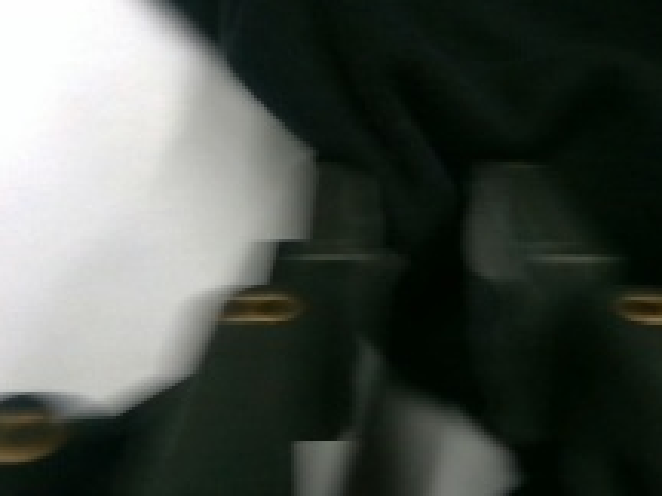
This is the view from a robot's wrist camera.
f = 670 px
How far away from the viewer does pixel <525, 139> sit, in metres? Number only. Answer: 0.120
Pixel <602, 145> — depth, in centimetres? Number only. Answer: 12.6
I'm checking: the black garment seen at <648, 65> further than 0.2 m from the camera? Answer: No.
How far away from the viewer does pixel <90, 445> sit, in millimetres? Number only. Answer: 62
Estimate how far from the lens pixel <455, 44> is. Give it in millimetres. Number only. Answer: 127
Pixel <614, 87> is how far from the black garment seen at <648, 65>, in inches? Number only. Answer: 0.5
